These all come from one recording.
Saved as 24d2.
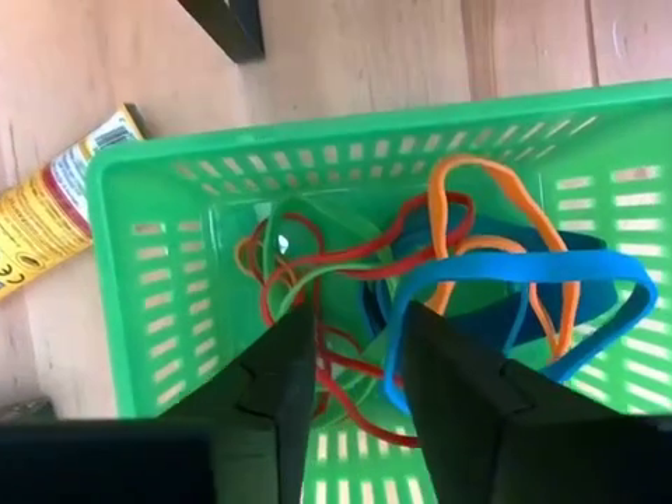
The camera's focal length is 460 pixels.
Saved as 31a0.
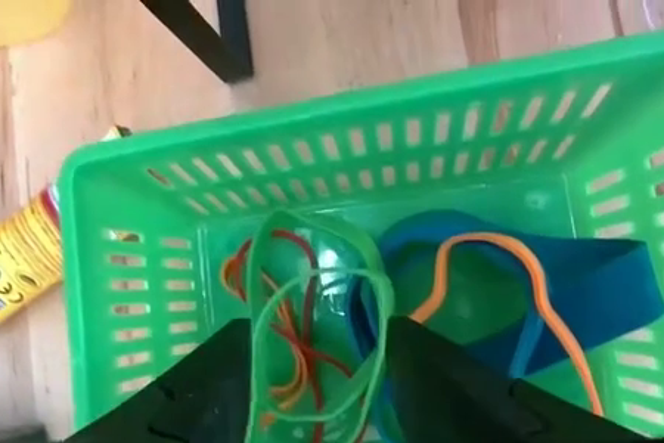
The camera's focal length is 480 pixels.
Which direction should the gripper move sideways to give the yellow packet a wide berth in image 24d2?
right
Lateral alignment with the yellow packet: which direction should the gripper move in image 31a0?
left
